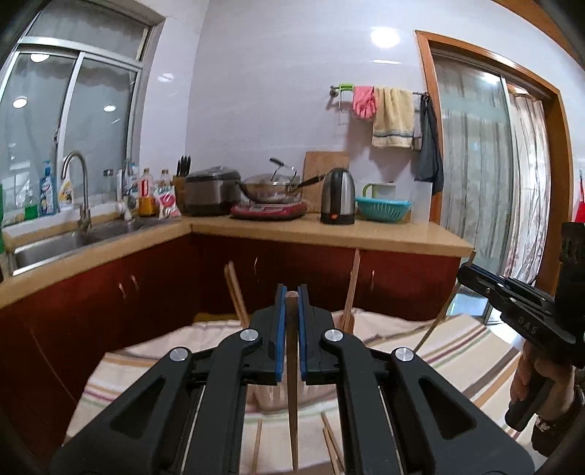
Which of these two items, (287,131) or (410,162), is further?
(287,131)

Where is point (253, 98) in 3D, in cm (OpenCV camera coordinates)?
(-26.4, -92.1, 129.0)

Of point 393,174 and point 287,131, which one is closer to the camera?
point 393,174

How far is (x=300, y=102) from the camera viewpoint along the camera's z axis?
1.213 m

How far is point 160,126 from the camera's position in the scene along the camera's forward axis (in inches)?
48.31

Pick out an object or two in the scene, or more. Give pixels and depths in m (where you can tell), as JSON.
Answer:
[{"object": "striped cloth", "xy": [456, 365], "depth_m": 0.344}, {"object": "held chopstick", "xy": [291, 394]}]

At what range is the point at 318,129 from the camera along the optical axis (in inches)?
48.18

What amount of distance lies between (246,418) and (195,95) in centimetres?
194.1

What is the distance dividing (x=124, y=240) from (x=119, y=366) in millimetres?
422

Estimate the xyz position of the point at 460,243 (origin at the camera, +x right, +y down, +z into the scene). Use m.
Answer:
(0.616, 0.025, 0.662)

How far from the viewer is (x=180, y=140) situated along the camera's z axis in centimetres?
144.6

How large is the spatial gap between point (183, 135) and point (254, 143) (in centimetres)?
63.3

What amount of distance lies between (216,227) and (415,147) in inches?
42.58

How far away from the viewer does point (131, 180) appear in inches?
39.73

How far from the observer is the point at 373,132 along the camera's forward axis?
1080 millimetres

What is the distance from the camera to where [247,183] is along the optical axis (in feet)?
3.302

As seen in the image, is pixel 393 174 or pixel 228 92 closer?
pixel 393 174

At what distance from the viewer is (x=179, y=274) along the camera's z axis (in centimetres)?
86.1
